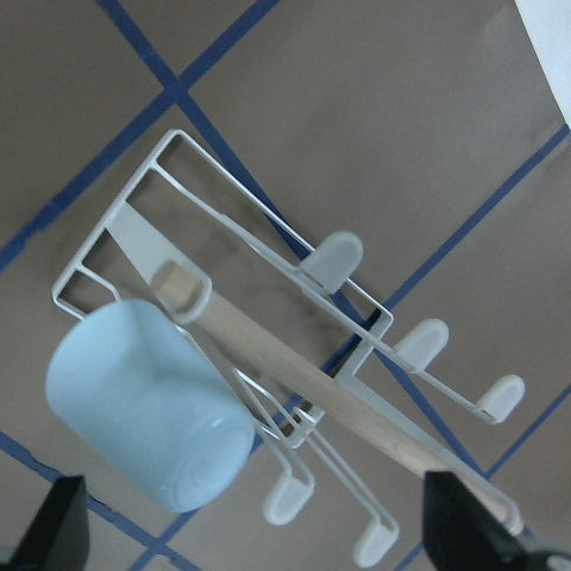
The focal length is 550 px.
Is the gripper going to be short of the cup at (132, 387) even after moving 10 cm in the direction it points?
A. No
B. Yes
A
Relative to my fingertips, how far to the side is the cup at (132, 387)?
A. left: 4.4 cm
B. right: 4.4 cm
A
